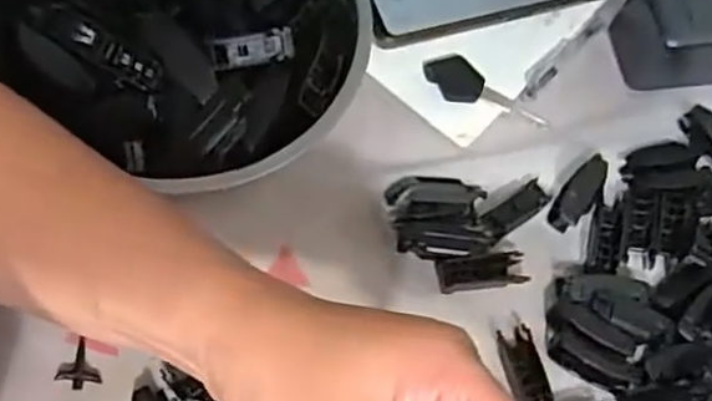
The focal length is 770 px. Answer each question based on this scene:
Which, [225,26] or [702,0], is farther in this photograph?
[702,0]

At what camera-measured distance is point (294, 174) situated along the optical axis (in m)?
0.45

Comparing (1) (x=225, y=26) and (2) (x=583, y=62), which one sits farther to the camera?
(2) (x=583, y=62)

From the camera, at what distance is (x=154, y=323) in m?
0.25

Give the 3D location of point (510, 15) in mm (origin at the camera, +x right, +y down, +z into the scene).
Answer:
(97, -112, 500)

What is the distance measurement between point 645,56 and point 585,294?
167mm

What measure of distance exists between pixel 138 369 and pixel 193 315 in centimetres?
16.7

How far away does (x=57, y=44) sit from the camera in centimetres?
39.9

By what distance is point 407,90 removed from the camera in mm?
475

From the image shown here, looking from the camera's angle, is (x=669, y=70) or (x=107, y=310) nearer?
(x=107, y=310)

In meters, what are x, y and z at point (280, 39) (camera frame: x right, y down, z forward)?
(-0.039, -0.081, 0.412)

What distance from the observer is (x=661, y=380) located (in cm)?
40.3

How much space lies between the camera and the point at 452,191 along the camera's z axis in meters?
0.44

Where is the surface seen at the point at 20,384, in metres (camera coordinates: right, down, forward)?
(-0.164, 0.090, 0.368)

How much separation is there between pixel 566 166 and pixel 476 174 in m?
0.06

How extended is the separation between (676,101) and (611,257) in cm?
12.3

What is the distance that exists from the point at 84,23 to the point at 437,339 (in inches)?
10.68

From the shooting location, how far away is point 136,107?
15.30 inches

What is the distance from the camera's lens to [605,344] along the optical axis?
412mm

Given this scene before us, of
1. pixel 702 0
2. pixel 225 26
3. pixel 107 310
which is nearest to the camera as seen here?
pixel 107 310

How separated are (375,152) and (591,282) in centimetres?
14.3

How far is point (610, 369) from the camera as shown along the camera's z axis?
1.344 feet

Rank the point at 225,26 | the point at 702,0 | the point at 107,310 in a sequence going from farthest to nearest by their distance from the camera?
the point at 702,0, the point at 225,26, the point at 107,310
